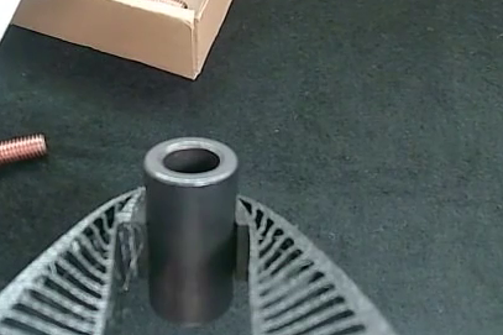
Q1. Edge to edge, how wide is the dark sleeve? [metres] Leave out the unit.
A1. 0.019

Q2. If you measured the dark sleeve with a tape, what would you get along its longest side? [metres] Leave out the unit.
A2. 0.042

